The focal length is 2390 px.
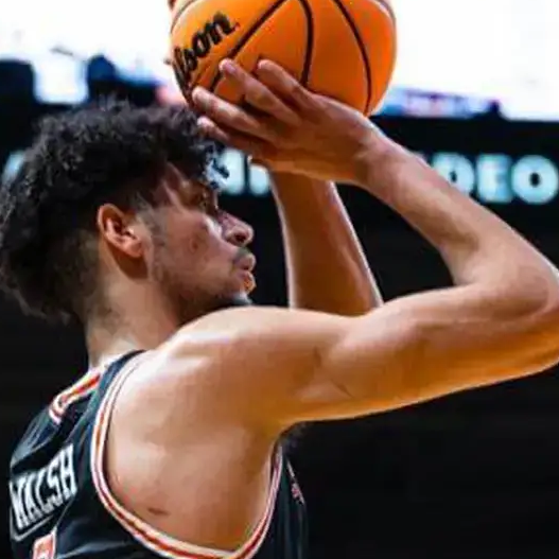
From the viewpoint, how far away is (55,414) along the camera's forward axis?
3.11m

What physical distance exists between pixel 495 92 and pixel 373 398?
492 cm

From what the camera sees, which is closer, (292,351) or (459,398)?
(292,351)

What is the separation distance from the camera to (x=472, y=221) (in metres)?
2.93

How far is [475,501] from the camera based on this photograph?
12.5 meters

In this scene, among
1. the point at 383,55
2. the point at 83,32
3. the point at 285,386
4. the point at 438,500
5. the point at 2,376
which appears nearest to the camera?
the point at 285,386

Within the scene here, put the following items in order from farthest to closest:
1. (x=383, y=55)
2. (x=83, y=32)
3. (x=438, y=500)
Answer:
(x=438, y=500) → (x=83, y=32) → (x=383, y=55)

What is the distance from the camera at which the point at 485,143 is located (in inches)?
297

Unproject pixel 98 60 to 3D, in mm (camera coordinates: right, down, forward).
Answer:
(-573, -690, 7563)

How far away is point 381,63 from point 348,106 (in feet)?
0.88

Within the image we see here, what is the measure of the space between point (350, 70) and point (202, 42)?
0.21 m

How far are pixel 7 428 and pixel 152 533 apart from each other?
825 cm

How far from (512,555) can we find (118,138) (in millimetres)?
10612

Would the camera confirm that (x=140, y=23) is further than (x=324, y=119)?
Yes

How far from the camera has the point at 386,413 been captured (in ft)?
34.5

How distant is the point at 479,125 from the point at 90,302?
4.54m

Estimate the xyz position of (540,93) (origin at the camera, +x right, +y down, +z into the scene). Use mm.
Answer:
(844, -600, 7746)

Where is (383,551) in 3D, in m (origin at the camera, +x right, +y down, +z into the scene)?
(0.59, 1.54, 13.46)

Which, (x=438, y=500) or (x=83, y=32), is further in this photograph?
(x=438, y=500)

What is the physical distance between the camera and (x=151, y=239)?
3139 mm

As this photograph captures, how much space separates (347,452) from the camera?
1150 cm

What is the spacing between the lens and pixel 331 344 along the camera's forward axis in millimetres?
2896

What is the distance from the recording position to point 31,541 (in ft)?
10.2
